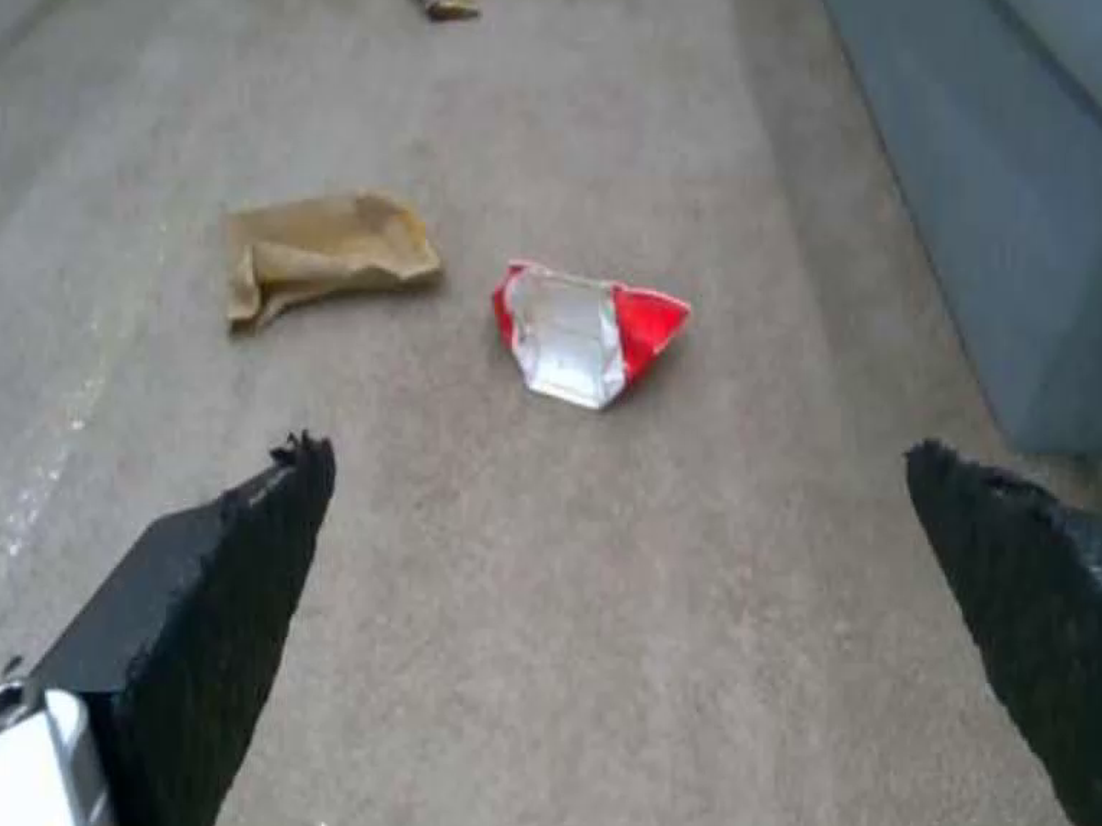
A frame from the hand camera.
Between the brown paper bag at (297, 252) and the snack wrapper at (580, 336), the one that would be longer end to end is the brown paper bag.
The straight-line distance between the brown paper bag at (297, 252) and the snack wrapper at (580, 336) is 0.247 m.
